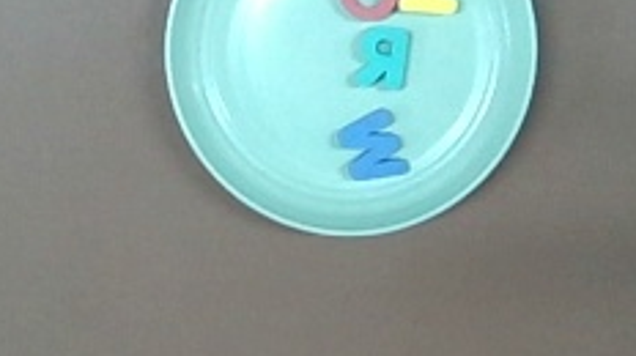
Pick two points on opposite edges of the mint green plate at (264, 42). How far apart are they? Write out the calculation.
Physical span ≈ 19.9 cm
Edges: (165, 49), (535, 49)
Span in pixels = 535 - 165 = 370 px
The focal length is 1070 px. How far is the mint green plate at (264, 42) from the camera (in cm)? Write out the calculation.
Distance = focal length · physical span / span in pixels = 1070 · 19.9 / 370 = 57.5 cm
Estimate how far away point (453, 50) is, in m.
0.586
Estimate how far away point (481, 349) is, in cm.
62.8
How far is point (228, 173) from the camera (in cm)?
59.1
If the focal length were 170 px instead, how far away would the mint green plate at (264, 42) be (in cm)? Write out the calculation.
Distance = focal length · physical span / span in pixels = 170 · 19.9 / 370 = 9.1 cm
